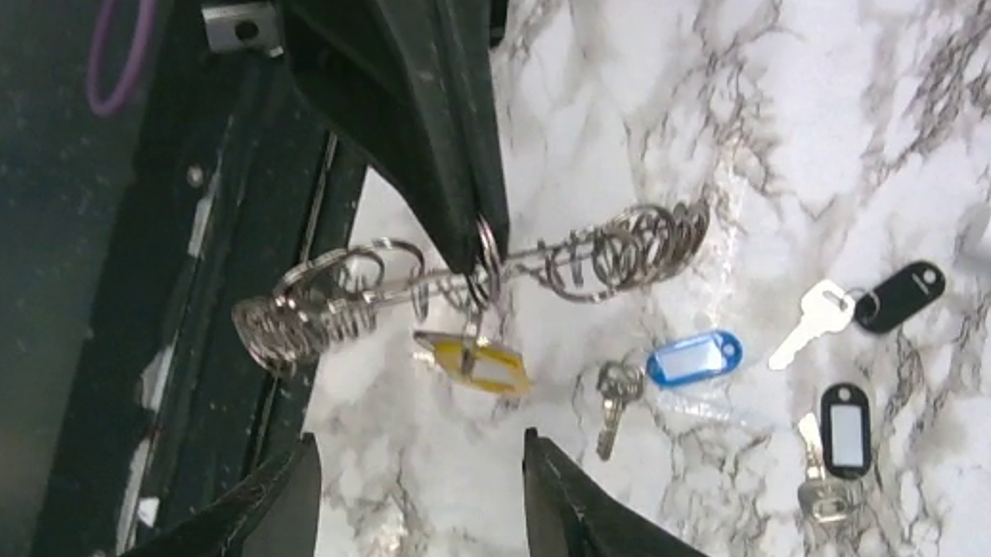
Q: If you tore the picture into two strips with a vertical tear separating the black tag at (919, 284) from the blue tag at (703, 356), which strip would the blue tag at (703, 356) be on, the right or left strip?
A: Left.
Q: Cropping steadily from the right border, which object starts losing pixels first: the blue tag at (703, 356) or the black tag at (919, 284)?
A: The black tag.
